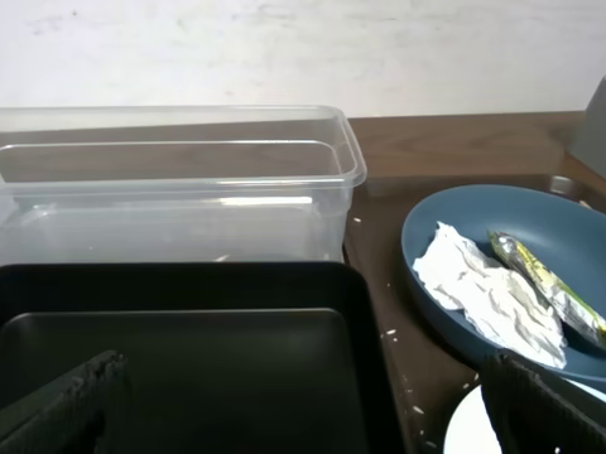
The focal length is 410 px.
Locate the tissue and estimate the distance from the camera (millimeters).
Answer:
[485, 290], 301 millimeters

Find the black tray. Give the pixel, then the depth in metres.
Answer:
(150, 331), 0.290 metres

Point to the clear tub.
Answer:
[150, 189]

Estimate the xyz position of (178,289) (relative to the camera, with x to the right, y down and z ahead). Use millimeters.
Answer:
(-90, 45, 297)

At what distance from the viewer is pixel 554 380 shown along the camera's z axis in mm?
74

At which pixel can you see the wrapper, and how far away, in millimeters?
(554, 296), 279 millimeters

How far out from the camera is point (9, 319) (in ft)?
0.95

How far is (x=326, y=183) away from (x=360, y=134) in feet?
1.08

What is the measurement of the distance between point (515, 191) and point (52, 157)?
42.3 cm

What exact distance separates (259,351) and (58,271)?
14.9 centimetres

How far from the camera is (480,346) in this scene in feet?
0.83

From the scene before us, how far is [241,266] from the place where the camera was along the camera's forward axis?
0.952 feet

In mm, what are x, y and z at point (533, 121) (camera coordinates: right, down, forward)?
(360, -165, 635)

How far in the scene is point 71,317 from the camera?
29.8 centimetres

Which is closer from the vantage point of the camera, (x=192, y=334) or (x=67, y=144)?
(x=192, y=334)

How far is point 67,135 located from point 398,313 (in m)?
0.32

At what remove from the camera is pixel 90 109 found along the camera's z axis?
1.178 ft

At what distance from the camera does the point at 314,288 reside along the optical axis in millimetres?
302

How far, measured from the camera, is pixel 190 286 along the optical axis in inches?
11.67

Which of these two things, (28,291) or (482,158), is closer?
(28,291)

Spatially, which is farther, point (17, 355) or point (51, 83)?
point (51, 83)
